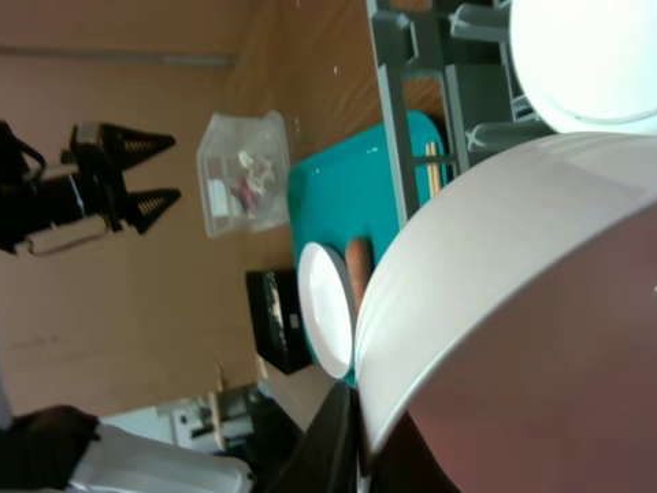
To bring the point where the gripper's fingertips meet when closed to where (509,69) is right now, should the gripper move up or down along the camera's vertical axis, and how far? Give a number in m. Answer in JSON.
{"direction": "up", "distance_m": 0.140}

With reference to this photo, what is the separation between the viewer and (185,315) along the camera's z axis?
1.23 metres

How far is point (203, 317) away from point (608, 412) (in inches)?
47.41

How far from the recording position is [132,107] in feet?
3.94

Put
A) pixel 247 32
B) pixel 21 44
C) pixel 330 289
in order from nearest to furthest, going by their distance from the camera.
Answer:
pixel 330 289 < pixel 247 32 < pixel 21 44

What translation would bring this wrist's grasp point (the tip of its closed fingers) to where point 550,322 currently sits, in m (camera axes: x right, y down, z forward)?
(0.057, -0.012, 0.029)

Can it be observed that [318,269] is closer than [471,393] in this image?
No

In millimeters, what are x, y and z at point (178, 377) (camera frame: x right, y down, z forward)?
(-402, 353, 1232)

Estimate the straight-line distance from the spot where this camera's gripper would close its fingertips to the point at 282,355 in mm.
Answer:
733

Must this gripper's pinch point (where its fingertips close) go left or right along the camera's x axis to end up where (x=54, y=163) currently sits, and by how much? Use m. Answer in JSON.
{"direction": "left", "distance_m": 0.315}

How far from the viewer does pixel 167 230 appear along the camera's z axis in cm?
120.6

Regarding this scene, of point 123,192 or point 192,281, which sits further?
point 192,281

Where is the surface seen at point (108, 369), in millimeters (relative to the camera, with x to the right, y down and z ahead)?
(-562, 316, 1185)

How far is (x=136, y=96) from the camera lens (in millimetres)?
1203

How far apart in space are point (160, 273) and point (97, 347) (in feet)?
0.78

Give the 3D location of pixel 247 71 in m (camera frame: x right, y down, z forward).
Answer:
(-0.172, -0.374, 0.964)

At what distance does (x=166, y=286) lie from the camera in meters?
1.21

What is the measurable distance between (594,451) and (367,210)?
0.40 m

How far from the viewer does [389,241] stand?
18.32 inches

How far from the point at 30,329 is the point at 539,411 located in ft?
4.21

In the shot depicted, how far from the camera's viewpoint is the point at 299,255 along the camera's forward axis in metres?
0.73

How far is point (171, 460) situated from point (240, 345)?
0.71 m

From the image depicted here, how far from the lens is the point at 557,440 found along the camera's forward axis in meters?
0.12

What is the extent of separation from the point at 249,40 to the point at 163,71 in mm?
403

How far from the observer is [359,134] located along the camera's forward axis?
500mm

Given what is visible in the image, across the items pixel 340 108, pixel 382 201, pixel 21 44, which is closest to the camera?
pixel 382 201

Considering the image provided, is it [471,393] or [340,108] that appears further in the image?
[340,108]
